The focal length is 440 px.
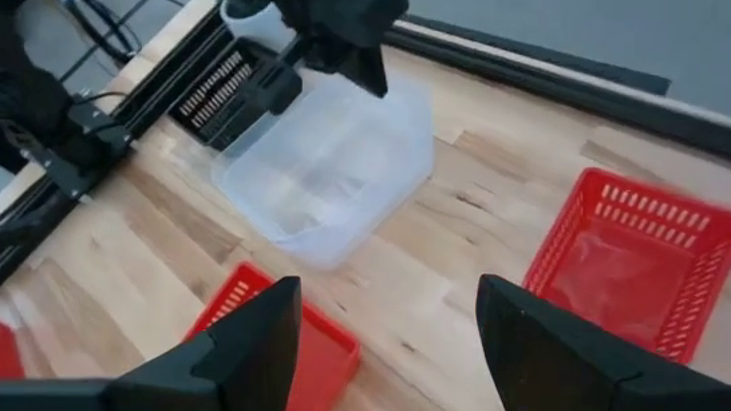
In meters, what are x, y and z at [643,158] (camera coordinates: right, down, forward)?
(0.263, -0.044, 0.421)

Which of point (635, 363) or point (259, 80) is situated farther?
point (259, 80)

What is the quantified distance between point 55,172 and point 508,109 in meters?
0.65

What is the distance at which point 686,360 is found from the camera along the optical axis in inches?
11.35

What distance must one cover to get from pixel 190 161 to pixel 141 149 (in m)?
0.11

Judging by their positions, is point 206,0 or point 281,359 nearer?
point 281,359

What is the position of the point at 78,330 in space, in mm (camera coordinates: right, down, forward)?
(-358, 155, 521)

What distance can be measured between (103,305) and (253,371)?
1.843ft

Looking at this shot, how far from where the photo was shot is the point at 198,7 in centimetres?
81.5

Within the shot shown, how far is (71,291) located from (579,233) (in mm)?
610

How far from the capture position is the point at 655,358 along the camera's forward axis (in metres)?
0.07

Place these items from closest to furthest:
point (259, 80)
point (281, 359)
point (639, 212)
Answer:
point (281, 359) → point (259, 80) → point (639, 212)

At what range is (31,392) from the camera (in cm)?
3.3

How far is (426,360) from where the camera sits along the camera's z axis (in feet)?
1.27

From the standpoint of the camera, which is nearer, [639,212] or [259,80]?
[259,80]

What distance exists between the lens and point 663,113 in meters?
0.43

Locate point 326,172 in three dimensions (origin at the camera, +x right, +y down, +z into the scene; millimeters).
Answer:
(-48, -40, 524)

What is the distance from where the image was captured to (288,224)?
1.653ft

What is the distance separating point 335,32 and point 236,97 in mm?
368

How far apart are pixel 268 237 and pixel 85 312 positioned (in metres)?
0.26

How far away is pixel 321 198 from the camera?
50.7cm

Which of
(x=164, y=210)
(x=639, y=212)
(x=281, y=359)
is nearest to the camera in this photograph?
(x=281, y=359)

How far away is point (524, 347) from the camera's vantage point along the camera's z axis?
0.08m
